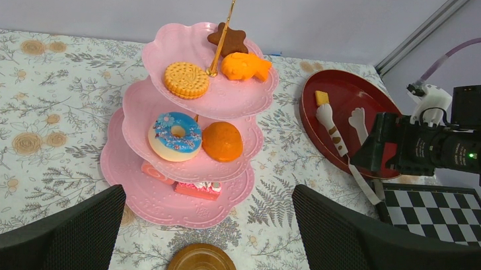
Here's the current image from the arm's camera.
How far left/right must the TCP travel to sit in line with the orange fish? -> 3.4 centimeters to the right
How much more must the gripper move forward for its fingers to be level with the orange fish? -> 20.1 centimeters
Is the brown star cookie to your left, gripper-wise? (Y/N) -> N
For the blue-iced doughnut, what's the left/right correction for the gripper? -> 4.9 centimeters to the left
left or right for the orange bun -> Right
Along the approach vector, what's the offset from the TCP to the blue-iced doughnut? -> 17.3 centimeters
Teleop check — nudging the hand 7 centimeters forward, would it still be short of the orange bun? (Y/N) -> Y
